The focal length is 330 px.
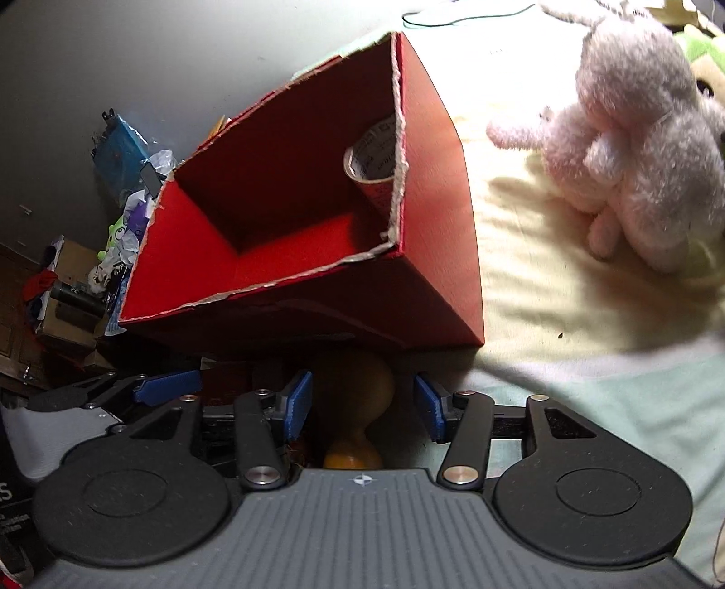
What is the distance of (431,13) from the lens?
424 mm

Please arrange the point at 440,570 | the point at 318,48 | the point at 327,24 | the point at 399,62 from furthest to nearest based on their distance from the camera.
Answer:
the point at 318,48 > the point at 327,24 > the point at 399,62 > the point at 440,570

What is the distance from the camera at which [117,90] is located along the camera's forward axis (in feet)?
1.814

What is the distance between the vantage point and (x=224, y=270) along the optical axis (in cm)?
38.1

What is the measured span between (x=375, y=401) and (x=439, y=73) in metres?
0.375

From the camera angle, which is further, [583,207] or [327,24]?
[327,24]

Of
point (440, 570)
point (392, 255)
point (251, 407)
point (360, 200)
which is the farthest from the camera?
point (360, 200)

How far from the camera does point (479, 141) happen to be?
27.3 cm

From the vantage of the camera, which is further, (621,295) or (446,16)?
(446,16)

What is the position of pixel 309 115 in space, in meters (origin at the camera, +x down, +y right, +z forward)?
(-0.155, -0.049, 0.262)

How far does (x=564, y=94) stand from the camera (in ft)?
0.783

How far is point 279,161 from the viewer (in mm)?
313

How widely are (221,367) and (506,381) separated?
23.4 centimetres

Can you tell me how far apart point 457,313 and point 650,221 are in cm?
11.3

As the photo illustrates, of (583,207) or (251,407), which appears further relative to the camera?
(583,207)

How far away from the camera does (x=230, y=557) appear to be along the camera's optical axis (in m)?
0.035

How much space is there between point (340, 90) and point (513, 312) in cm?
21.3

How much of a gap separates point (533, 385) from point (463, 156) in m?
0.195

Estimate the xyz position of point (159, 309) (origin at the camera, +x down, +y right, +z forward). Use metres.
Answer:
(0.015, -0.207, 0.296)

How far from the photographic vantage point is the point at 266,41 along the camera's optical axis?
51.5cm

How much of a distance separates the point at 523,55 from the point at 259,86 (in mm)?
561

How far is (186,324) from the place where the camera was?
0.211 metres

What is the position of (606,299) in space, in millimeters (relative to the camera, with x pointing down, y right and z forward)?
(3, 151, 172)
